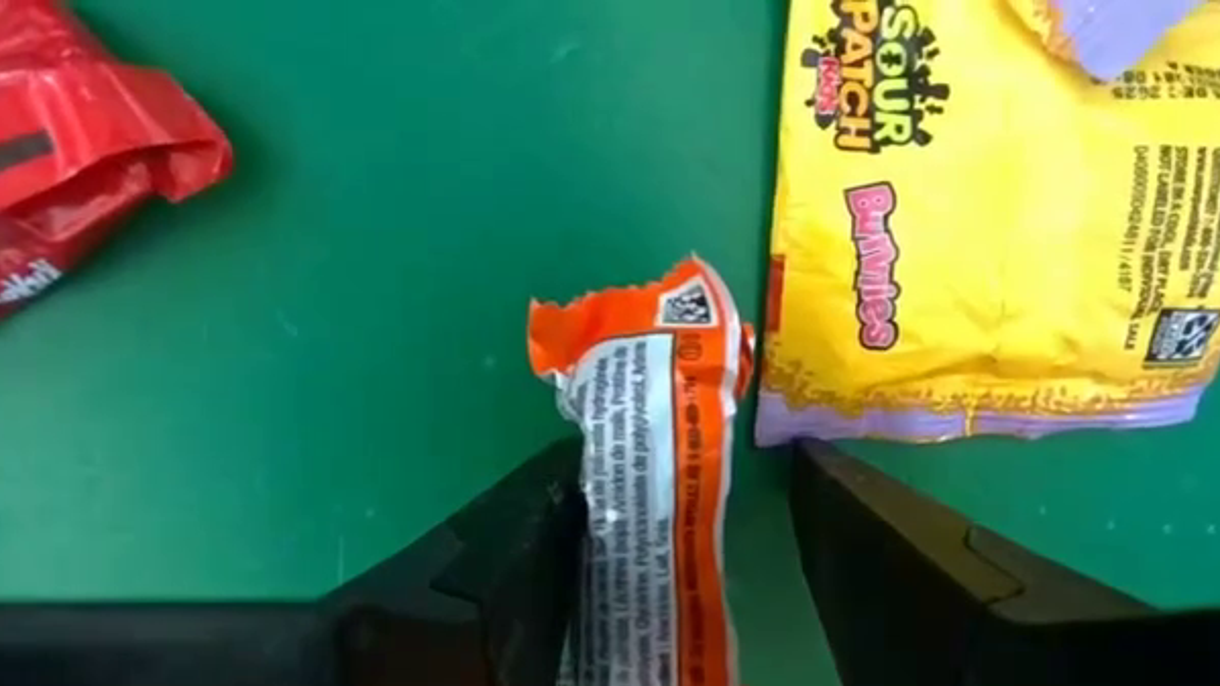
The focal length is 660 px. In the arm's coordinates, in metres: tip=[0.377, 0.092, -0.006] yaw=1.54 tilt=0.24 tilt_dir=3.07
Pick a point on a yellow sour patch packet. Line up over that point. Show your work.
Yellow sour patch packet: at (974, 226)
Where the gripper would land: (683, 475)
Error right in the image ≈ 0.042 m
Error up in the image ≈ 0.040 m
Image right, in the arm's axes = (cos(yaw), sin(yaw)) = (cos(1.54), sin(1.54)) = (0.031, 1.000)
Image up, in the arm's axes = (-sin(yaw), cos(yaw)) = (-1.000, 0.031)
Move = error right * image right + error up * image up = 0.042 * (0.031, 1.000) + 0.040 * (-1.000, 0.031) = (-0.039, 0.043) m
New position = tip + move = (0.377, 0.092) + (-0.039, 0.043) = (0.338, 0.135) m
Length of the move = sqrt((-0.039)^2 + 0.043^2) = 0.058 m
Lined up before moving (within 0.02 m)? 0.058 >= 0.02, so no
